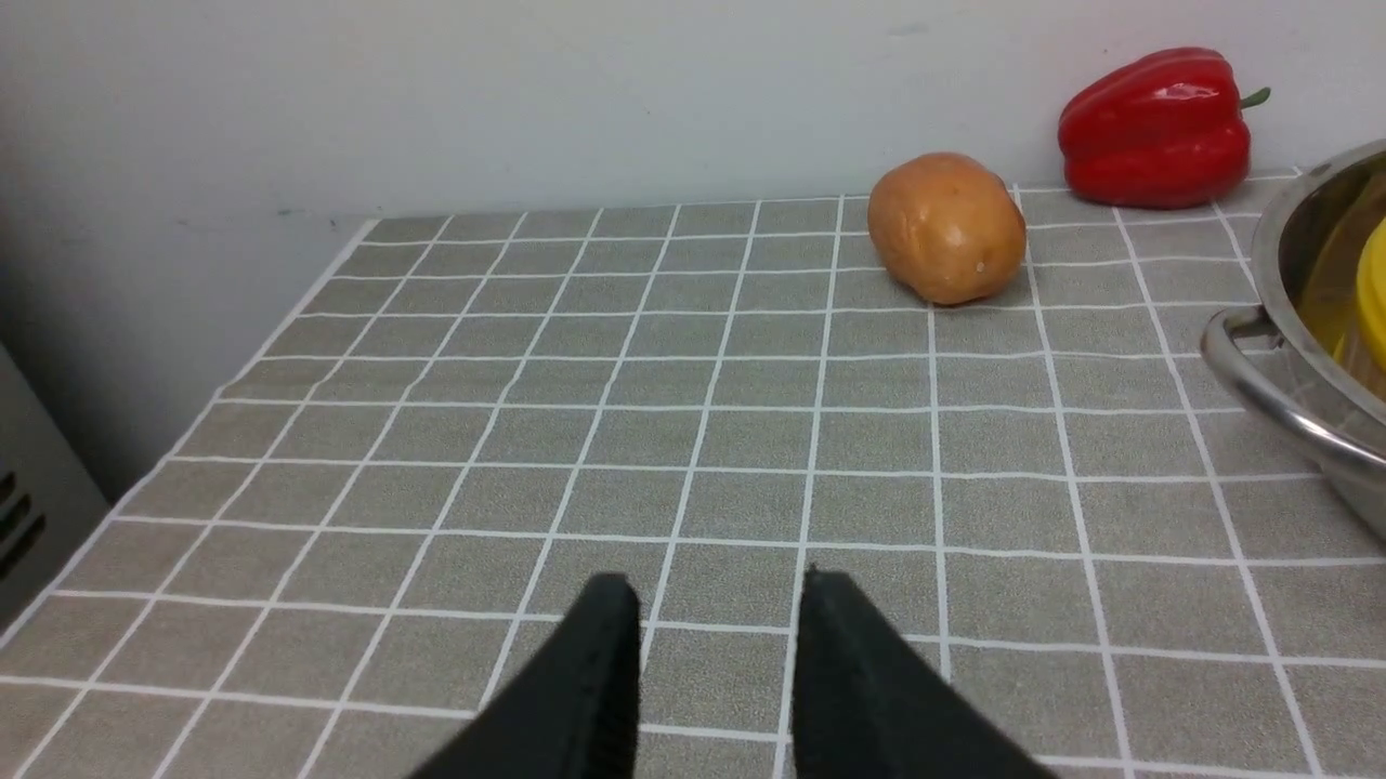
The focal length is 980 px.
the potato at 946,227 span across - 64 mm
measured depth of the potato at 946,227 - 429 mm
